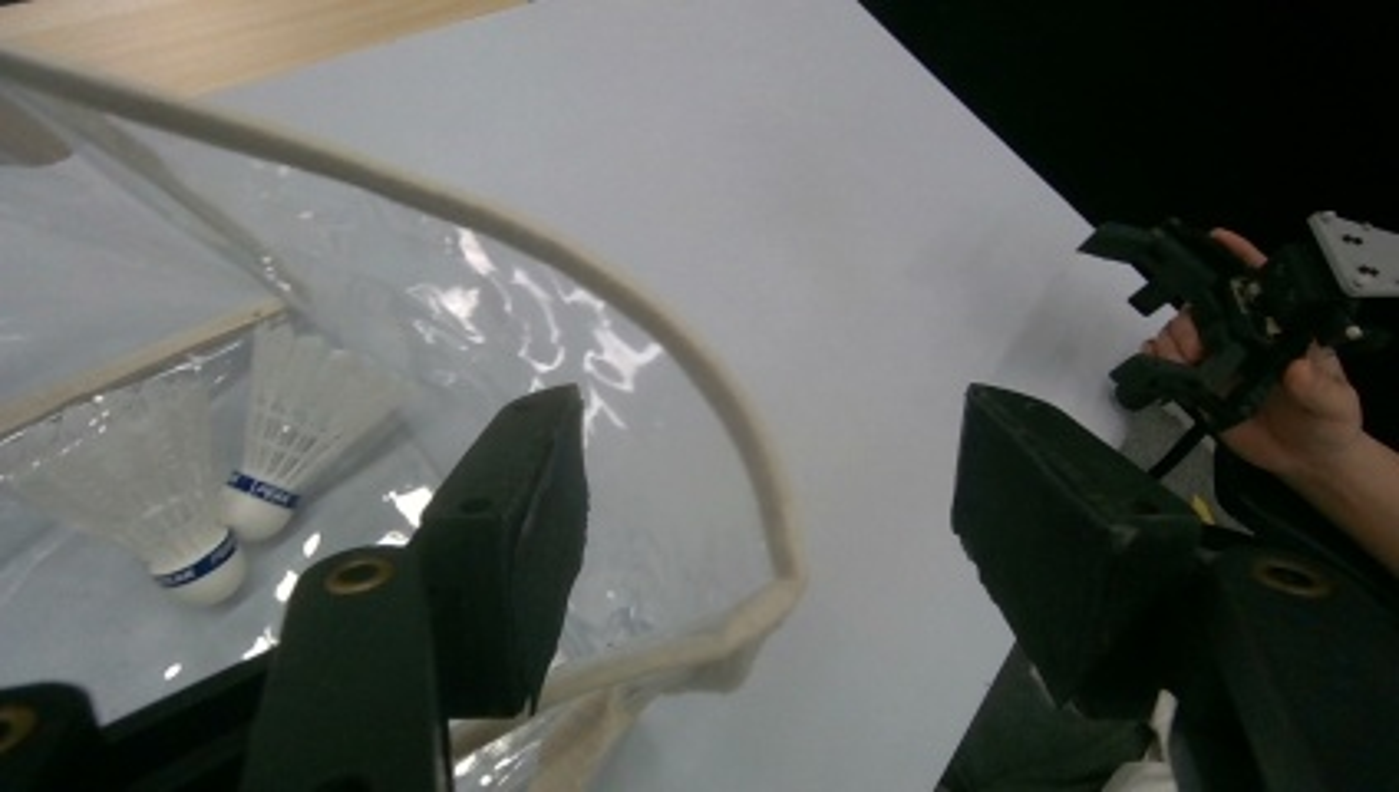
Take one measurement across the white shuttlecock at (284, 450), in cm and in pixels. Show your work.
Actual size ≈ 7.8 cm
Endpoints: (242, 536), (335, 350)
Size in the image = √((335 - 242)² + (536 - 350)²) = 208 px
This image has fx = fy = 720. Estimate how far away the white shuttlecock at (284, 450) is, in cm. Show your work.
Depth = focal length × actual size / size in the image = 720 × 7.8 / 208 = 27.0 cm
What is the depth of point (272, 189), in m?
0.342
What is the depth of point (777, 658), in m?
0.346
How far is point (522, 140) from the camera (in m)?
0.418
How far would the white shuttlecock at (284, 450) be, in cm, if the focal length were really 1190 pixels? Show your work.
Depth = focal length × actual size / size in the image = 1190 × 7.8 / 208 = 44.6 cm
